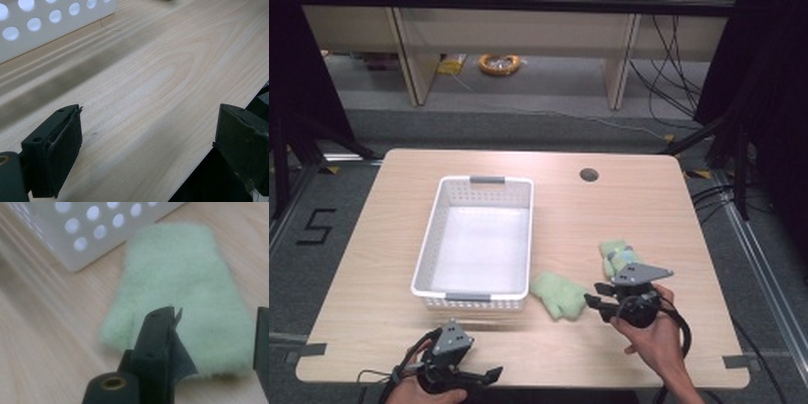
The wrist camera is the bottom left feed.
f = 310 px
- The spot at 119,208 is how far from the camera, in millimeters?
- 204mm, roughly.
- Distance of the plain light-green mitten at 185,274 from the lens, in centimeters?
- That's 18.5cm.
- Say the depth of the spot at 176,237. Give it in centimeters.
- 21.0cm, roughly.
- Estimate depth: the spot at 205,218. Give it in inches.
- It's roughly 9.1in from the lens.
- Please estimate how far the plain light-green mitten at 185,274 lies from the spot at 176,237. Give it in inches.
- It's about 1.5in.
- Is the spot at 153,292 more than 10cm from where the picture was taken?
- Yes.
